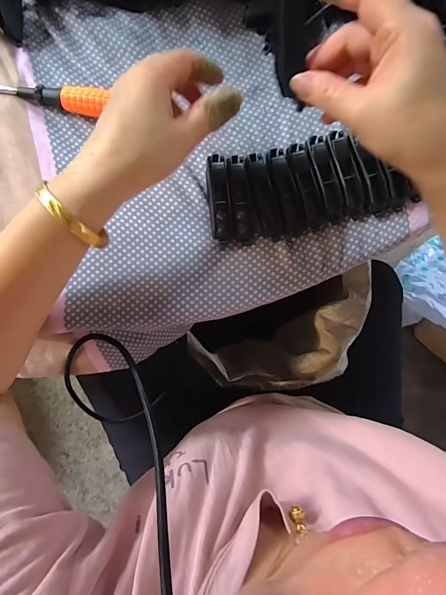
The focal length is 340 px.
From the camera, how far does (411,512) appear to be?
22.9 centimetres

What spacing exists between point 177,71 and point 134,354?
276 mm

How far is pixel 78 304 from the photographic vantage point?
0.297 meters

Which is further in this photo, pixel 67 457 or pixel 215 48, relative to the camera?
pixel 67 457

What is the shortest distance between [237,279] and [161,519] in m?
0.184

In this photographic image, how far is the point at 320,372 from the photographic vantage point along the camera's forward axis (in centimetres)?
50.0

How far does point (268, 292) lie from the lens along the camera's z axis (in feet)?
0.981

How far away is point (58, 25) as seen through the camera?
1.010 ft

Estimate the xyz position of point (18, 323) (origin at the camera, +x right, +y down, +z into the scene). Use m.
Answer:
(-0.152, 0.019, 0.252)

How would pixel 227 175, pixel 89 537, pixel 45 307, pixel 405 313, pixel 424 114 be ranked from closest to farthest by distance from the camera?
pixel 424 114
pixel 89 537
pixel 45 307
pixel 227 175
pixel 405 313

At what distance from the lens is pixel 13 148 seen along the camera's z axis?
0.986 feet

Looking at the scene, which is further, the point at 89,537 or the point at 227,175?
the point at 227,175

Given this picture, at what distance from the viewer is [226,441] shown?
0.316 meters

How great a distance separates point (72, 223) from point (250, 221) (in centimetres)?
15.0

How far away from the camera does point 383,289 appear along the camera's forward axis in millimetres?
628

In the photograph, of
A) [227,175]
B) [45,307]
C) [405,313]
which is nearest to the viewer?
[45,307]

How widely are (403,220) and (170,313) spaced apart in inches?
8.77

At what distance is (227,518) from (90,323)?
0.621 ft

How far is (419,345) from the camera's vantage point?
1084mm

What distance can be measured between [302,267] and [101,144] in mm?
184

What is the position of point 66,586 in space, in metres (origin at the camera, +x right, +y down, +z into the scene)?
(-0.082, 0.151, 0.176)

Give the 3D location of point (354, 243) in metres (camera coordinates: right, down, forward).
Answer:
(0.116, -0.048, 0.300)

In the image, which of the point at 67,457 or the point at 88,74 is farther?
the point at 67,457
